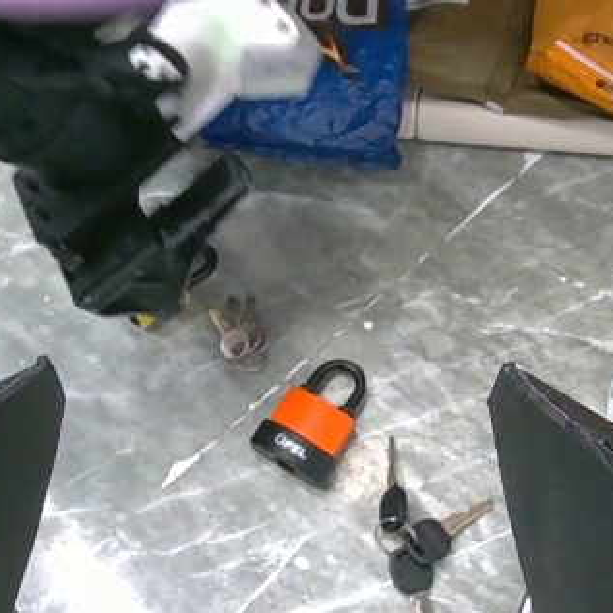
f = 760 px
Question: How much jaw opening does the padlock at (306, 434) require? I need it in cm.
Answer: 4.4 cm.

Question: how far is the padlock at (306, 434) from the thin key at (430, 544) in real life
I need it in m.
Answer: 0.086 m.

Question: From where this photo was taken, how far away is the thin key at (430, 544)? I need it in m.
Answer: 0.397 m.

